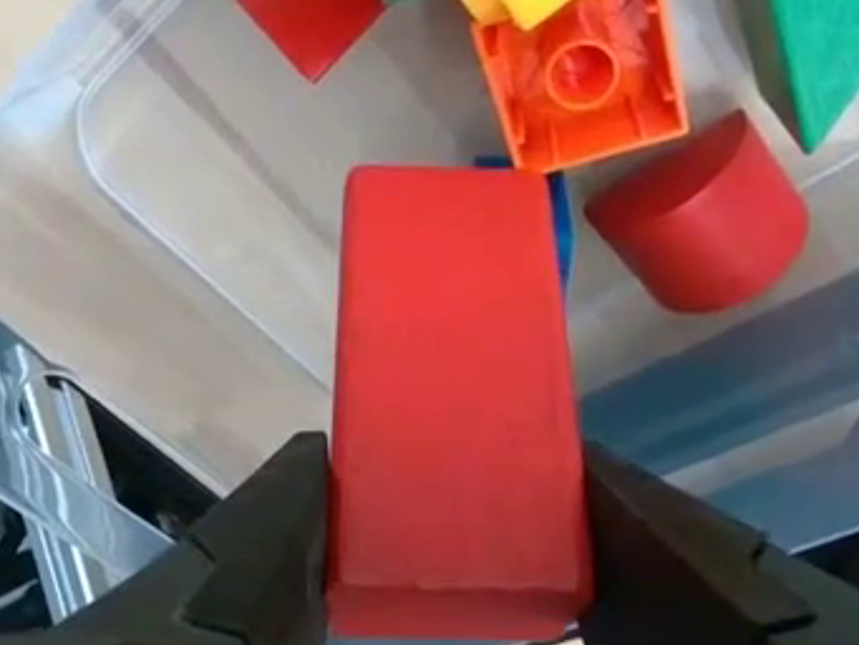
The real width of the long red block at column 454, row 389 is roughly 1 inch.
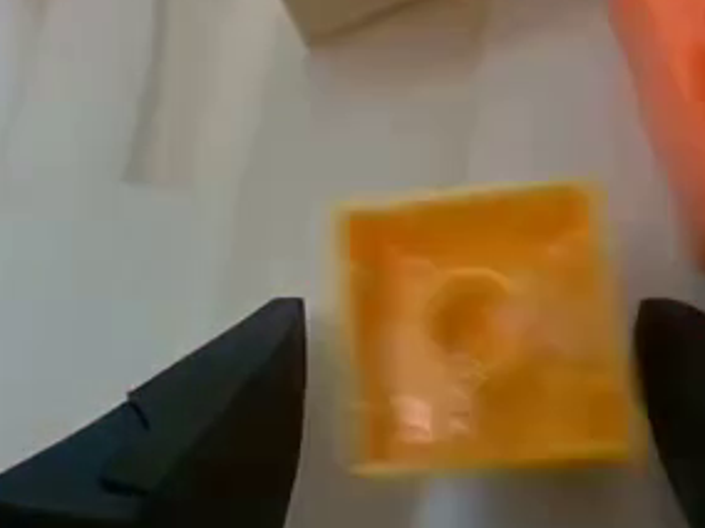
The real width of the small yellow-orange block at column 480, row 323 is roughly 1 inch.
